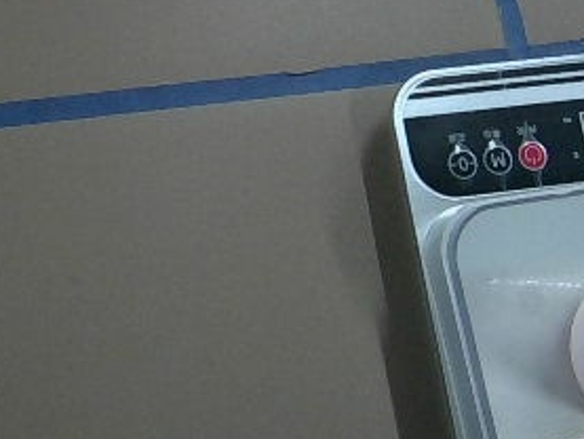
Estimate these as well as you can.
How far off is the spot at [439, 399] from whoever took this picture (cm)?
about 39.3 centimeters
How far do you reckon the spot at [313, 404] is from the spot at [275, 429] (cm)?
about 1.7 centimeters
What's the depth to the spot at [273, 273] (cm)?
about 38.4 centimeters
